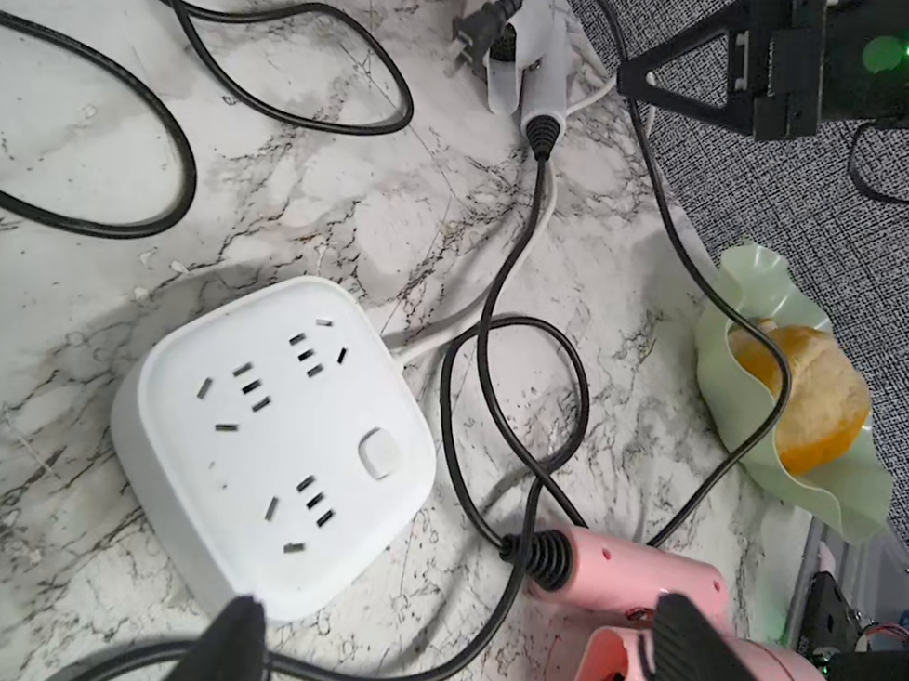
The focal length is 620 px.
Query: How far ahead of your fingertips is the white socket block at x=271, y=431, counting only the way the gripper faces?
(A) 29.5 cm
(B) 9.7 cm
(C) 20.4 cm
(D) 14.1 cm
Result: (B) 9.7 cm
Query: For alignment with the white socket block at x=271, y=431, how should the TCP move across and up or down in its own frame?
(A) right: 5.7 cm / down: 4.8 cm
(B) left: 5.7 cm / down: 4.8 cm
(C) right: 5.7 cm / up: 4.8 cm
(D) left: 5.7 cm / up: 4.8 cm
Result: (B) left: 5.7 cm / down: 4.8 cm
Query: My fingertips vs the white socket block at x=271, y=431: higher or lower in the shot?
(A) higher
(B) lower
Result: (B) lower
